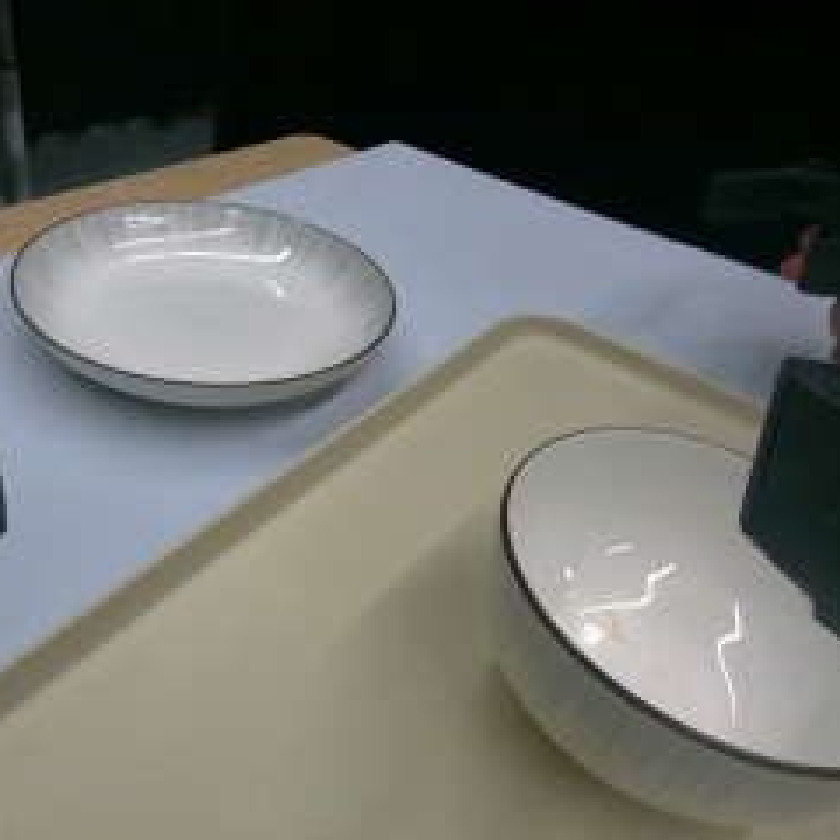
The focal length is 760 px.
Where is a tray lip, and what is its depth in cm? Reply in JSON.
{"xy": [68, 642], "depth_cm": 22.2}
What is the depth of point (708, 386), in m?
0.379
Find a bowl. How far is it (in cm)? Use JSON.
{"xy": [208, 306], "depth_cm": 39.8}
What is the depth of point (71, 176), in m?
2.166
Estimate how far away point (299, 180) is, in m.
0.572
